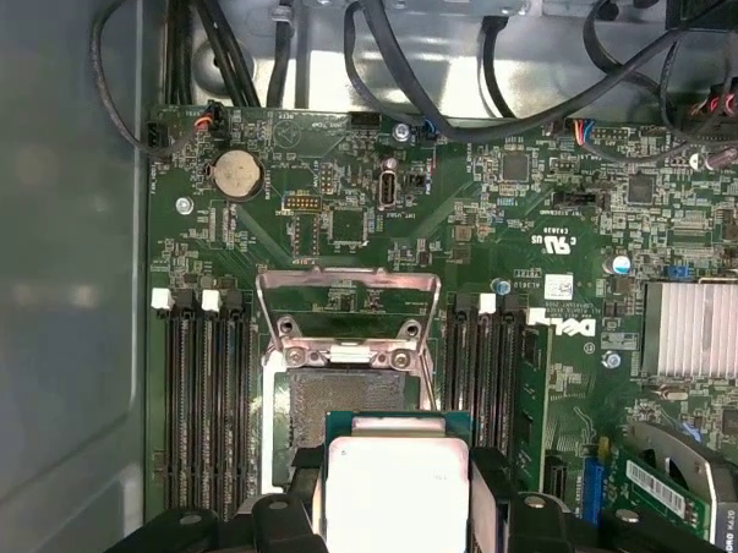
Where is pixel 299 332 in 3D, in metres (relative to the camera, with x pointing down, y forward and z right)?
(0.025, 0.218, -0.031)

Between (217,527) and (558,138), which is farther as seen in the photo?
(558,138)

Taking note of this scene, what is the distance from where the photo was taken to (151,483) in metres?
0.22

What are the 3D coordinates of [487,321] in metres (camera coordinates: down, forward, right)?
(0.020, 0.213, 0.052)

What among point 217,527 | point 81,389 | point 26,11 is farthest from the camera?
point 81,389

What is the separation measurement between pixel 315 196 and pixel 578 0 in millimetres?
159

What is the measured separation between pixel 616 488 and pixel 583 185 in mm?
133

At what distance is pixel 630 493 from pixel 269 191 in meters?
0.20

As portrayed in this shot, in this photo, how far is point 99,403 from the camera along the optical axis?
185mm

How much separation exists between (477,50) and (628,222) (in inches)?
4.22

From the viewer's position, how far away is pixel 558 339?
0.22 metres

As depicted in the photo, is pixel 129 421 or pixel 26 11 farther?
pixel 129 421

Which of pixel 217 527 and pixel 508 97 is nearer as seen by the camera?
pixel 217 527

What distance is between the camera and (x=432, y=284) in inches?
8.59

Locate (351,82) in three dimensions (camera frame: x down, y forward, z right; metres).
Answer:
(-0.089, 0.223, -0.008)

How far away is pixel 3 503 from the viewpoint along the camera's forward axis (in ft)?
0.44

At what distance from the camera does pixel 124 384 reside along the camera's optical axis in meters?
0.20

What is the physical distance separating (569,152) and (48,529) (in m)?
0.25

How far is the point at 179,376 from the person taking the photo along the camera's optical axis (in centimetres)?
21.7

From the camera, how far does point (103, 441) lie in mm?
188

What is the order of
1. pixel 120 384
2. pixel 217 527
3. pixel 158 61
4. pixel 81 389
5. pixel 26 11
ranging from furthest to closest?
pixel 158 61 → pixel 120 384 → pixel 81 389 → pixel 26 11 → pixel 217 527

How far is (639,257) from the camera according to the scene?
0.22 m

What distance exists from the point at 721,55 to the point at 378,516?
10.10 inches
